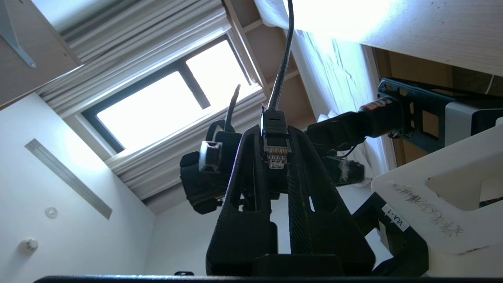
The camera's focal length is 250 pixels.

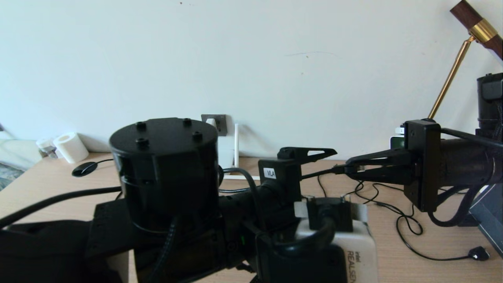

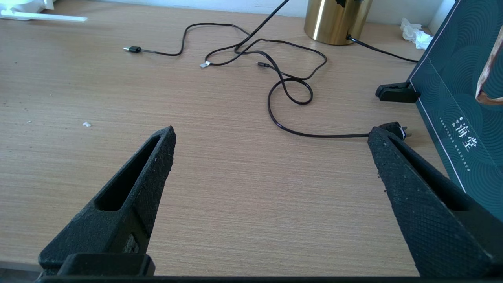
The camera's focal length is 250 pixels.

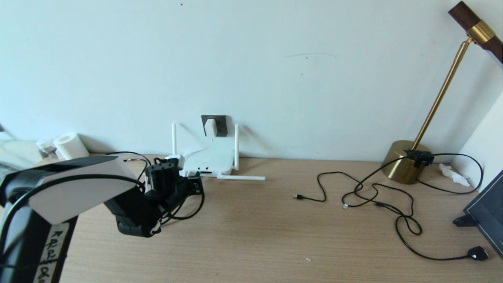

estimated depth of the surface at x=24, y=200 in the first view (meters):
1.78
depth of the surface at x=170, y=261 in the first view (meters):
2.53
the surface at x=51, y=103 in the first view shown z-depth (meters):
2.54
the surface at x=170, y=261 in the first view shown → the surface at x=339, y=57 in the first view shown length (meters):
2.41
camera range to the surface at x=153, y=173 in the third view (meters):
0.09
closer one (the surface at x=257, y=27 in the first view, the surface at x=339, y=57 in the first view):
surface at x=339, y=57 in the first view
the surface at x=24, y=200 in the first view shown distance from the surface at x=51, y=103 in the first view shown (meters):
1.20
